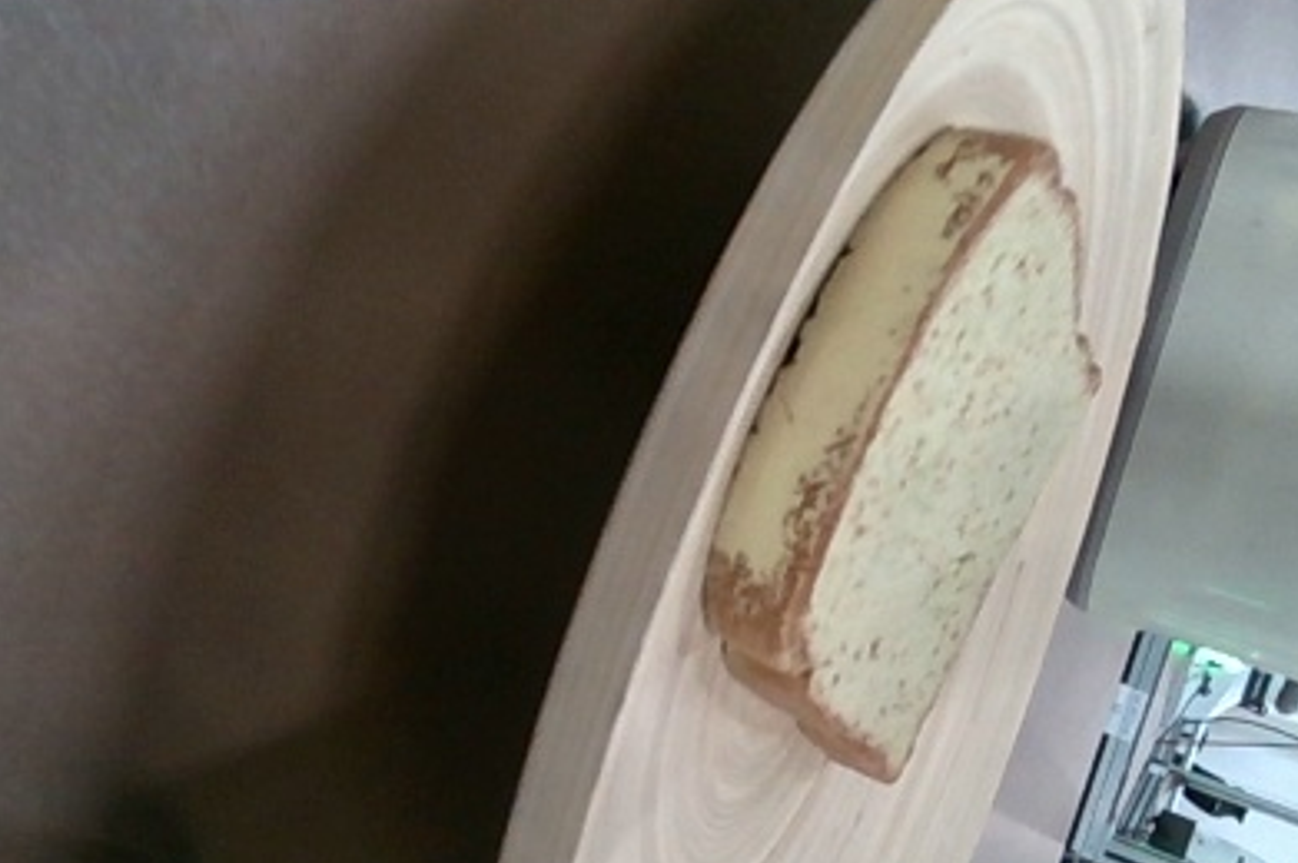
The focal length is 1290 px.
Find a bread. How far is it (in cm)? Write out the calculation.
Position in the image: (927, 403)
Edges: (771, 702), (1054, 158)
Size in pixels = sqrt((1054 - 771)^2 + (702 - 158)^2) = 613 px
Real size ≈ 8.1 cm
Depth = focal length * real size / size in pixels = 1290 * 8.1 / 613 = 17.0 cm
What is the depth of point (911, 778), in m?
0.303
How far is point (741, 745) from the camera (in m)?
0.205
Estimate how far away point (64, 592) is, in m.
0.121
